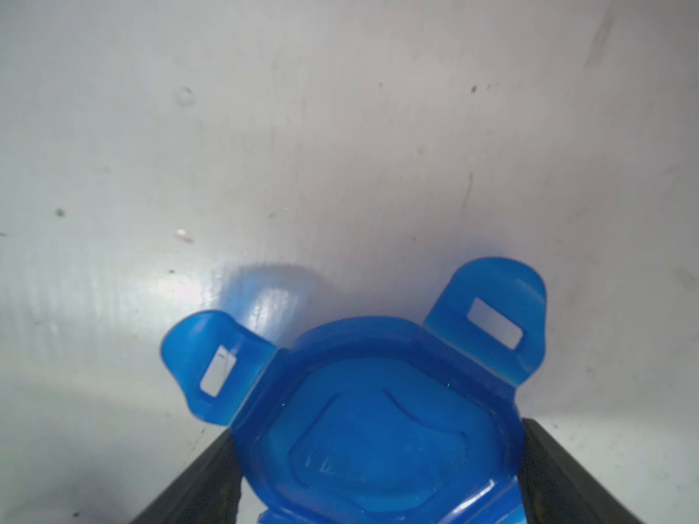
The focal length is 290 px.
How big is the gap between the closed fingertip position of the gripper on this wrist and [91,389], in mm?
93

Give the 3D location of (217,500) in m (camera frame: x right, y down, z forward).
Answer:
(-0.035, 0.059, 0.077)

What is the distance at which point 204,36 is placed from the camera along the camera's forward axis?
0.069 m

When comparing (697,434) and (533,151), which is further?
(697,434)

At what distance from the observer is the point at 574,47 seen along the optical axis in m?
0.065

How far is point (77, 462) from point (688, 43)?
21.7 centimetres

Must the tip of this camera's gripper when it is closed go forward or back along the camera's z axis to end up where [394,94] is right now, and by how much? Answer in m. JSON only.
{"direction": "back", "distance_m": 0.022}

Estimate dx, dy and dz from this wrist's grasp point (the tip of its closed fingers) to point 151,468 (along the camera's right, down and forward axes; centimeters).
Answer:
(-8.0, 1.8, 1.8)

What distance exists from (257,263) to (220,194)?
19 mm

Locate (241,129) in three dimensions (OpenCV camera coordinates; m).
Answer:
(-0.026, -0.030, 0.075)

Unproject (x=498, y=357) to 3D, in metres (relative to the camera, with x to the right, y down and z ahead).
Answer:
(0.044, 0.026, 0.083)

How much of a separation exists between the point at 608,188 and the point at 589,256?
0.017 meters

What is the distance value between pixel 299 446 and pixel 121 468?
0.083 metres

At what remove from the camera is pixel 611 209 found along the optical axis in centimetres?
7.4

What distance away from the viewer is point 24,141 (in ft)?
0.257

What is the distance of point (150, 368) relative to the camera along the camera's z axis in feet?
0.319

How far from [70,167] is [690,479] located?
22.1 centimetres

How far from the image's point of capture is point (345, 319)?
87 millimetres

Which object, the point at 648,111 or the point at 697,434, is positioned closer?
the point at 648,111

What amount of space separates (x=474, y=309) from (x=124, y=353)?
10.9cm

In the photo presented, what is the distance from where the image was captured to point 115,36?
70mm

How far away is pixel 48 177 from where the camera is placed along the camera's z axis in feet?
0.264

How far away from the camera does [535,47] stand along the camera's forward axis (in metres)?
0.066

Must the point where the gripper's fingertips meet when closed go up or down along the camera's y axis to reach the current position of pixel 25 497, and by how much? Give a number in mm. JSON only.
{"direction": "down", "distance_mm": 32}
